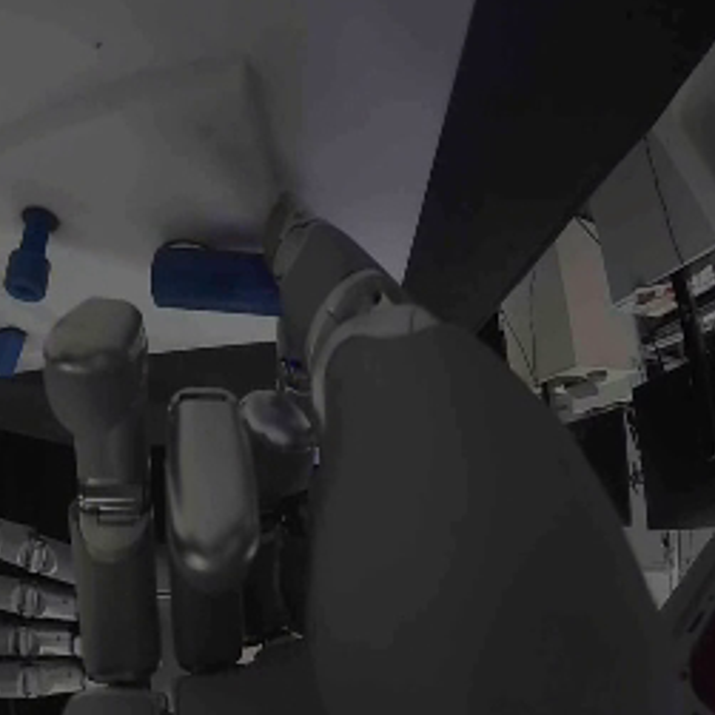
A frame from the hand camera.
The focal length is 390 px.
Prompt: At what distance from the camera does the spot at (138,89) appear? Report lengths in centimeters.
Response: The depth is 7.2 cm.

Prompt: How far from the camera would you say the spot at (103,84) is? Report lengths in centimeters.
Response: About 6.9 cm.

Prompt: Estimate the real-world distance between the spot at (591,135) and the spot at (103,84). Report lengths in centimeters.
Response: Approximately 13.8 cm.

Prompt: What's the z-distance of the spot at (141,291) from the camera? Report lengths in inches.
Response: 5.7 in.

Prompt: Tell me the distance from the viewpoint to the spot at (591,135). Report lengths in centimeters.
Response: It's roughly 10.5 cm from the lens.

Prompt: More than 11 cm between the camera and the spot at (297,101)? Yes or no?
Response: No.

